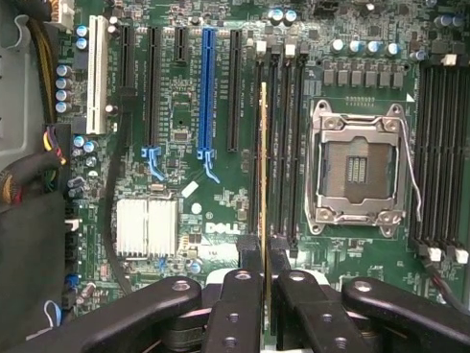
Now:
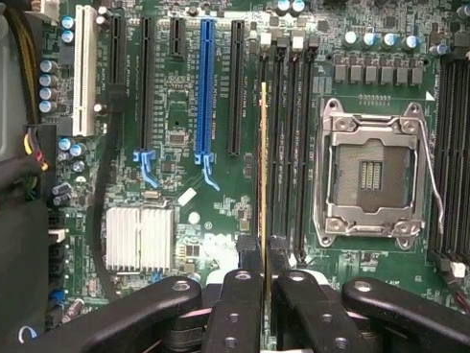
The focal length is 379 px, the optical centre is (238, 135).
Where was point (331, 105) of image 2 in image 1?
[320, 105]
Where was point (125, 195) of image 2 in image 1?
[133, 187]
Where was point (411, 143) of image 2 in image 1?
[393, 140]
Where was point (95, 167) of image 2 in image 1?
[106, 162]
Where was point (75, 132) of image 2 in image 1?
[88, 131]
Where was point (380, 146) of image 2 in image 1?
[365, 143]
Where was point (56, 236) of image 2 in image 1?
[70, 225]
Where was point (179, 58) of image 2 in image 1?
[183, 64]
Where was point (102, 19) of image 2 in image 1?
[113, 28]
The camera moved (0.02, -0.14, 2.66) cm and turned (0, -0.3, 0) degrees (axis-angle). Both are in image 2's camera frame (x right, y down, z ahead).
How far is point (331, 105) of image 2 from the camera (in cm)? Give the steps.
Match in image 1: (320, 105)
Lens distortion: small
Without the rotation = (320, 105) rotated by (0, 0.3, 0) degrees = (322, 105)
Disparity in x = 322 - 331 = -9 px, too small to triangulate
Estimated depth: about 25.9 cm
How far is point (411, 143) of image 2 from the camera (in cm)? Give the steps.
Match in image 1: (393, 140)
Lens distortion: small
Without the rotation = (393, 140) rotated by (0, 0.3, 0) degrees = (395, 140)
Disparity in x = 395 - 411 = -16 px
Pixels from centre = 395 - 238 = 157 px
Depth = (focal length * move right - pixels from centre * move ahead) / disparity = (379 * 0.02 - 157 * 2.66) / (-16) = (7.58 - 417.62) / (-16) = -410.04 / (-16) = 25.6 cm
